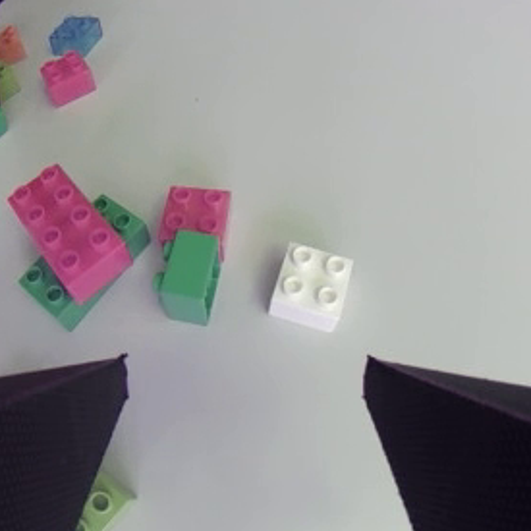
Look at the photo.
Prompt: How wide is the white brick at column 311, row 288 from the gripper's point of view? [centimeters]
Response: 3.1 centimeters

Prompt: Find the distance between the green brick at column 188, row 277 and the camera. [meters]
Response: 0.182 meters

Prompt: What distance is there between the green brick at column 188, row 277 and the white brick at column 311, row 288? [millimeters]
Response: 55 millimeters

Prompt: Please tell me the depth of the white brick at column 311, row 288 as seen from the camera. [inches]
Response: 7.7 inches

